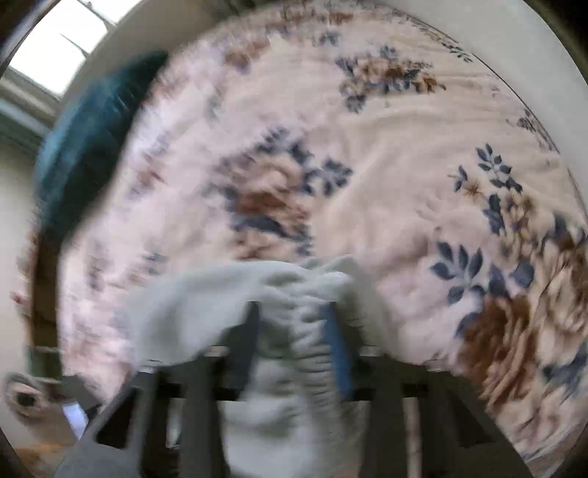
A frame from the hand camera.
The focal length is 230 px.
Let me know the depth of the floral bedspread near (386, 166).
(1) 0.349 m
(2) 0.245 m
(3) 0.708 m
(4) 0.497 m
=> 2
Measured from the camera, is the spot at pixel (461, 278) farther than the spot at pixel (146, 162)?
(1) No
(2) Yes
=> 1
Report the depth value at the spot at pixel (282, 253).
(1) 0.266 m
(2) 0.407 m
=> 1
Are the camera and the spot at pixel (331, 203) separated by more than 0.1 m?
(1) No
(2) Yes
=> 2
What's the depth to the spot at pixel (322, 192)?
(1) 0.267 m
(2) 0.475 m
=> 1
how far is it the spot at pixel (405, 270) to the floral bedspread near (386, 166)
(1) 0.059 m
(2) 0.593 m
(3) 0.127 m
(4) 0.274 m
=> 3
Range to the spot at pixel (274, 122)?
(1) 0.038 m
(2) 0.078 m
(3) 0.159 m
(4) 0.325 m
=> 4
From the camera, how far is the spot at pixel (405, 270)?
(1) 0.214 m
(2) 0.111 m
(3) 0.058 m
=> 1
